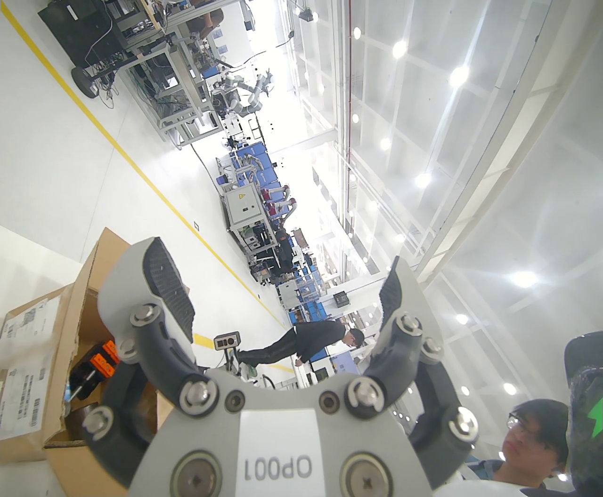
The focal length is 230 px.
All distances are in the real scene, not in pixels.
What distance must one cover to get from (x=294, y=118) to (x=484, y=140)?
5742mm

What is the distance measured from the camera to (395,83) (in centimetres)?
408.5

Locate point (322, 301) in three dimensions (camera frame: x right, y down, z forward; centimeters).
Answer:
(120.4, 188.8, 746.6)

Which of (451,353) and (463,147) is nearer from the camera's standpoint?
(463,147)

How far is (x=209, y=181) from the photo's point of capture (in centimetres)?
490.6

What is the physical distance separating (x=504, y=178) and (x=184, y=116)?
4.659m

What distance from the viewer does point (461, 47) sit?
271.1 cm

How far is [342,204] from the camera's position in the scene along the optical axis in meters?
7.447

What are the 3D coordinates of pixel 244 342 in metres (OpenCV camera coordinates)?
(-0.614, 1.425, 3.235)

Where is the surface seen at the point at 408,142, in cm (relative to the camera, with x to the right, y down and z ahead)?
(240.5, -201.0, 435.5)

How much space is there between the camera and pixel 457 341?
5.140 m

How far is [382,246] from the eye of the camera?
6879mm

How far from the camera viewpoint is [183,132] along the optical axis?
142.91 inches

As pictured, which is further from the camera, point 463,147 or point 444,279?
point 444,279

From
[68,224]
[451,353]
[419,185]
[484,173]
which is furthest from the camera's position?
[451,353]

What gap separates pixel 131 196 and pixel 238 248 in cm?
320.0

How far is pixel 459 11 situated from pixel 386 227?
15.663 feet

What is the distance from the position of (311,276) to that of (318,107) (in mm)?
5382

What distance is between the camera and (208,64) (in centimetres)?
336.2

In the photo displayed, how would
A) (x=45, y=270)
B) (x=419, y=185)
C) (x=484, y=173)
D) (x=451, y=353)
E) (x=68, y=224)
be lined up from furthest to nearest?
(x=451, y=353) > (x=419, y=185) > (x=484, y=173) > (x=68, y=224) > (x=45, y=270)

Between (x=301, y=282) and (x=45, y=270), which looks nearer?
(x=45, y=270)

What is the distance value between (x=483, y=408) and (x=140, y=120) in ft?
28.296

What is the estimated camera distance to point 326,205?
7.617 m
